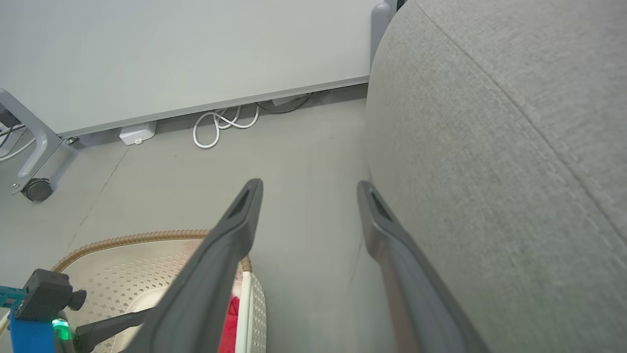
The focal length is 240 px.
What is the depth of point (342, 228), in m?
0.45
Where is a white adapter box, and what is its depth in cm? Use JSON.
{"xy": [136, 134], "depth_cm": 69.2}
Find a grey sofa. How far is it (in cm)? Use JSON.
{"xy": [514, 147], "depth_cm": 11.1}
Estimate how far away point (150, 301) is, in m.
0.40
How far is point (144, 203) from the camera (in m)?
0.55
